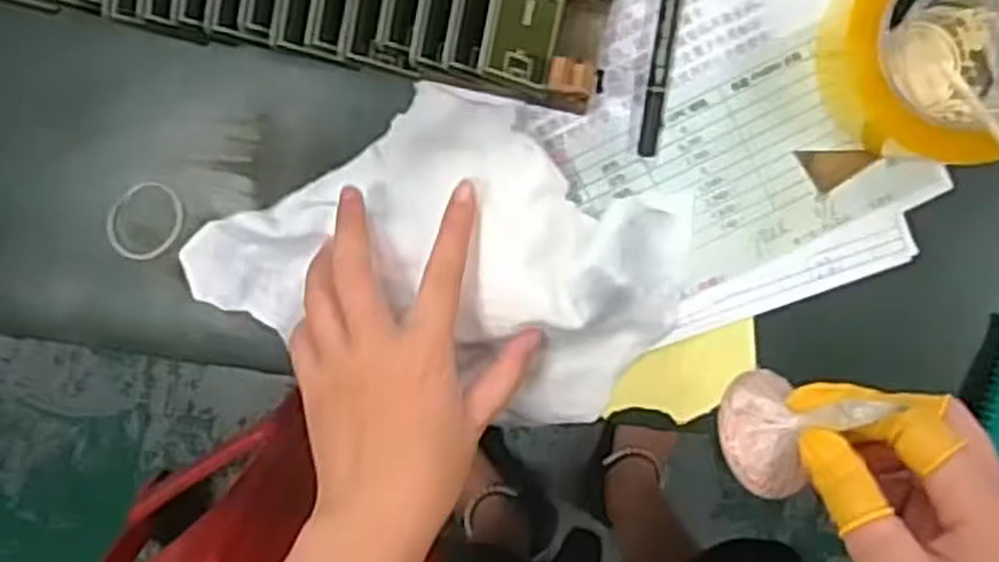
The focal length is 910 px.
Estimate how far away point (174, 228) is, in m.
0.49
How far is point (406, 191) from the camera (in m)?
0.45
